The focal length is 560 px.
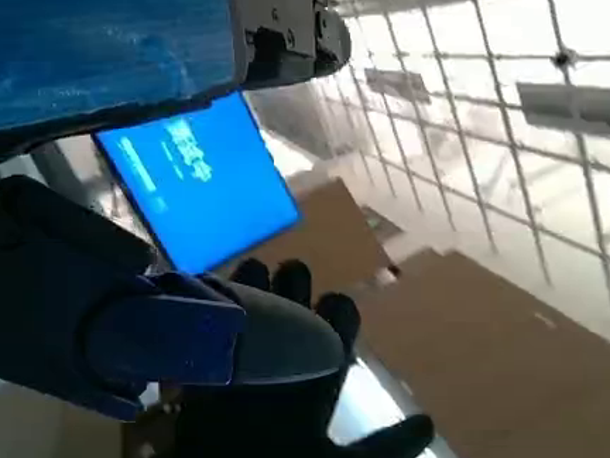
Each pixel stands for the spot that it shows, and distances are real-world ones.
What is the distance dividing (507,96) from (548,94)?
0.35 metres

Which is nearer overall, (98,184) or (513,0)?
(98,184)

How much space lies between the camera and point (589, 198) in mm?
3377

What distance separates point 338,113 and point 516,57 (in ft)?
7.42

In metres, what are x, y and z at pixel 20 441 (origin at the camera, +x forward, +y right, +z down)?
(2.070, -1.100, 0.824)

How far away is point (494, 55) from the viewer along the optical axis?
140.02 inches

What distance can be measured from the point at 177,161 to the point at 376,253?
2.75 m

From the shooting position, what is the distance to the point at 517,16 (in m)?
3.25

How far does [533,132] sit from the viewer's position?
3613 millimetres

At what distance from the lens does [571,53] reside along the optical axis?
300.4 cm

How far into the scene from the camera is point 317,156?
5439mm

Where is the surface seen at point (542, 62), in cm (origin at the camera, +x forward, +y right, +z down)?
(325.7, 135.2, -95.2)

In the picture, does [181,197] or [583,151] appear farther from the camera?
[583,151]

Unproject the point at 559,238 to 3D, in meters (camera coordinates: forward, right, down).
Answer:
(3.706, 1.612, 0.053)

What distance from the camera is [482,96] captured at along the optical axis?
3893mm

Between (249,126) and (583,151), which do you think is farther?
(583,151)

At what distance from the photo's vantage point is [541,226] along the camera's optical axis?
151.54 inches

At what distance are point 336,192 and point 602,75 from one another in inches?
70.35

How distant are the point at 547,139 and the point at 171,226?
290.6cm

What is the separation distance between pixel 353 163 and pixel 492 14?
2328mm

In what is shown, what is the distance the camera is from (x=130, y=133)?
48.02 inches
